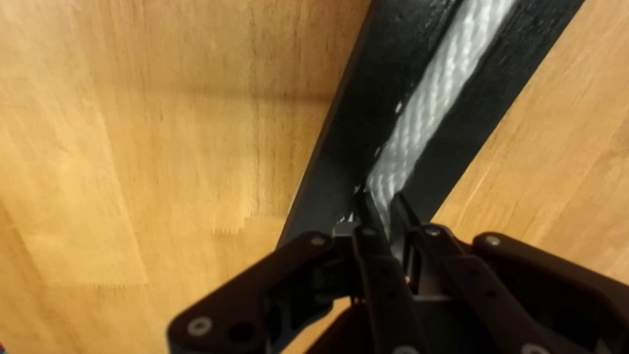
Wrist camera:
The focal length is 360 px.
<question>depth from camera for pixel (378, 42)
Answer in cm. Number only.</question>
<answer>13.3</answer>
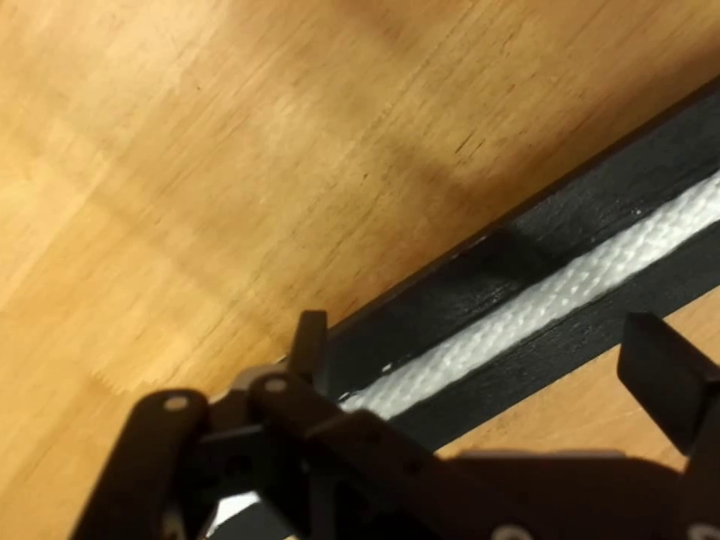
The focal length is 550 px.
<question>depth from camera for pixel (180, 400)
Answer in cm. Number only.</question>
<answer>10.7</answer>
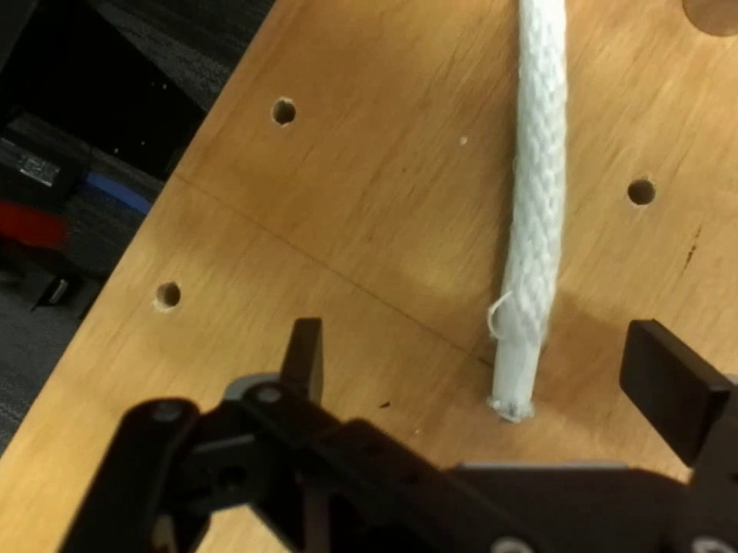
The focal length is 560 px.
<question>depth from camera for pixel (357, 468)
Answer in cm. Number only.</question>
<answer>8.6</answer>
